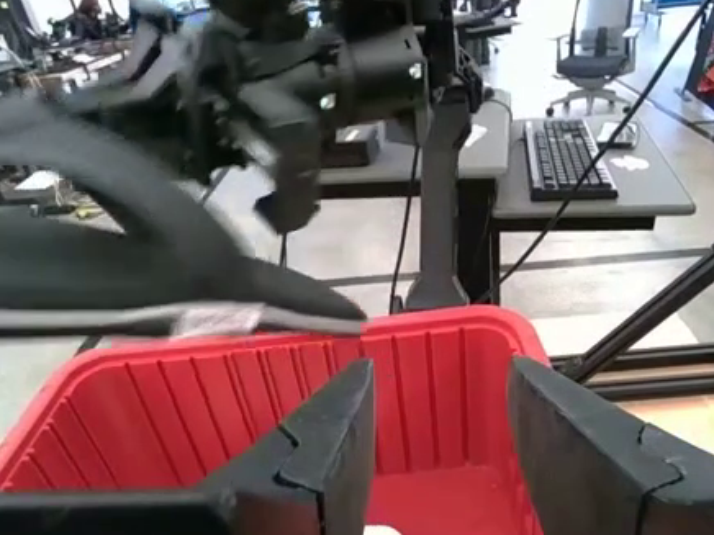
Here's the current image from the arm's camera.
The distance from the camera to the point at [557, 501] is 3.1 in.
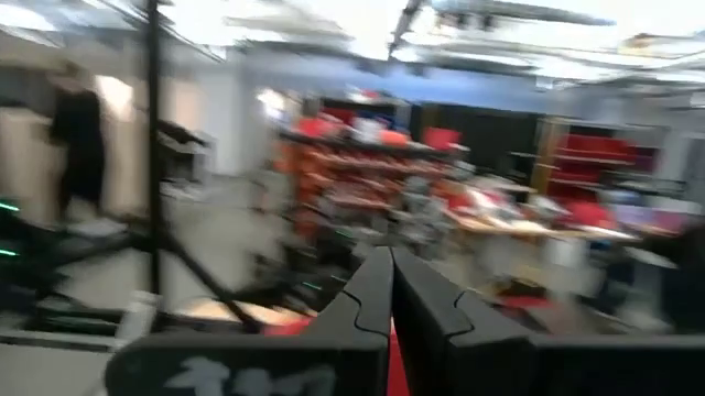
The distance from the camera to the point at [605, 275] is 102.2 in.
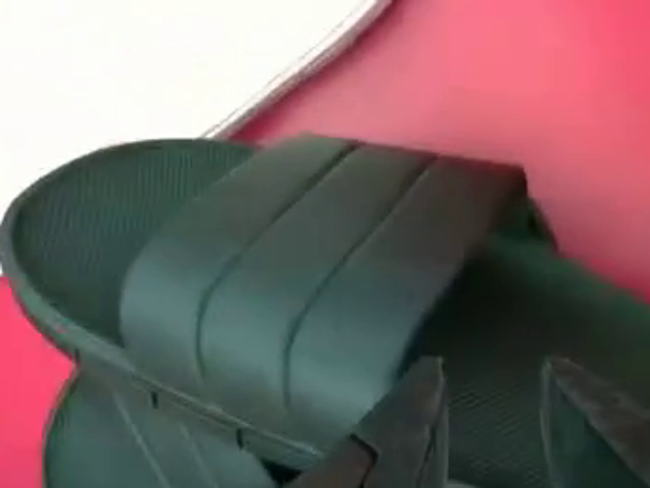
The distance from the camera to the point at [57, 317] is 6.6 in.
